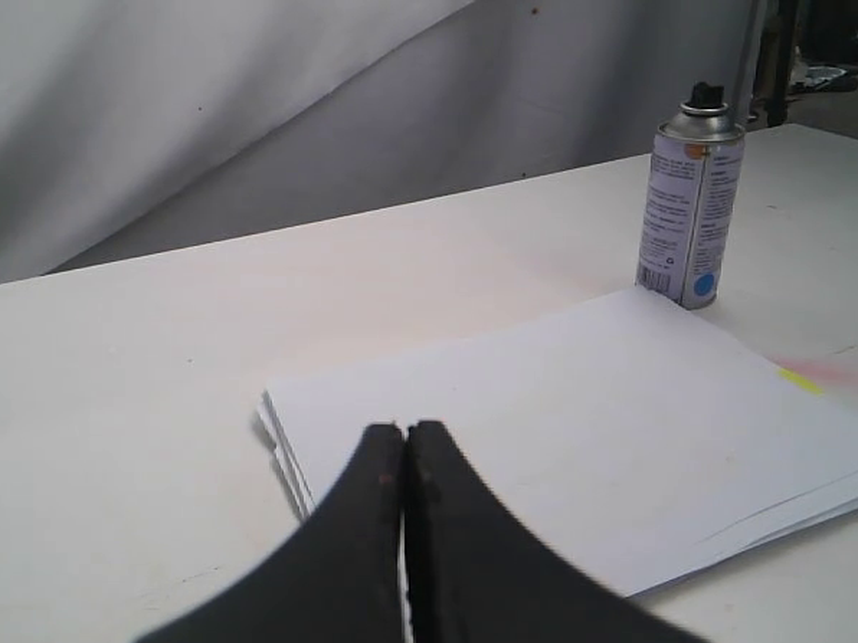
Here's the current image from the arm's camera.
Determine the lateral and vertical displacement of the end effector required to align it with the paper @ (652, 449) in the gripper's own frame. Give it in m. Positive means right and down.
[0.141, 0.141]
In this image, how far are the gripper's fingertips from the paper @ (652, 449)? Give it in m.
0.319
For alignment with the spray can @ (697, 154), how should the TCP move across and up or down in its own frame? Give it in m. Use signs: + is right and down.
[0.203, -0.002]
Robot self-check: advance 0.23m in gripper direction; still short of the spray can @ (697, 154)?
Yes.
